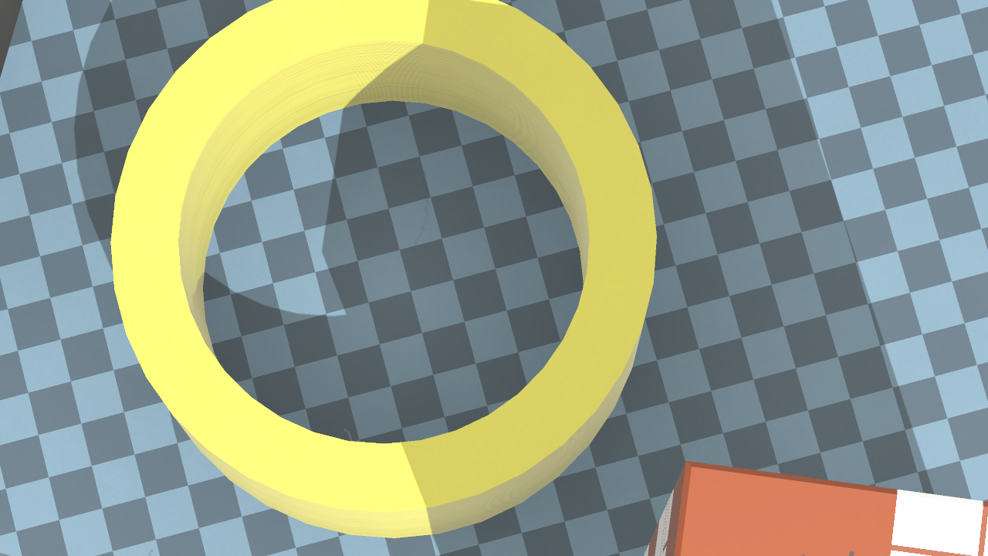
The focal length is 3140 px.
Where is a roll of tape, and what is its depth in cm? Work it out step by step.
Location: (312, 79)
Edges: (113, 269), (654, 269)
Size in the image = 654 - 113 = 541 px
Real size: about 10.0 cm
Distance = focal length * real size / size in the image = 3140 * 10.0 / 541 = 58.0 cm
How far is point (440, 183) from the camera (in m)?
0.631
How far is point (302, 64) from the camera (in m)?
0.591
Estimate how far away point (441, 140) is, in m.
0.633
